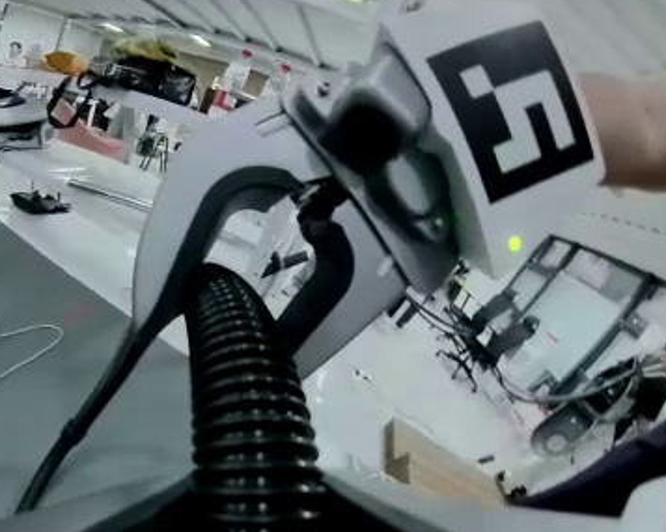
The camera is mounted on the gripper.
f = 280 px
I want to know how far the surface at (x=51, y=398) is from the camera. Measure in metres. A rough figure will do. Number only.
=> 0.42
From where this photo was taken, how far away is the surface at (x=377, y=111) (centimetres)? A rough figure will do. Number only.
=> 10
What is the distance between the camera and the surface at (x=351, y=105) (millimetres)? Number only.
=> 107
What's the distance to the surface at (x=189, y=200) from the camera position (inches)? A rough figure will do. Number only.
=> 4
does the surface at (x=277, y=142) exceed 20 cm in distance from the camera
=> no
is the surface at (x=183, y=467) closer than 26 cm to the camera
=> no
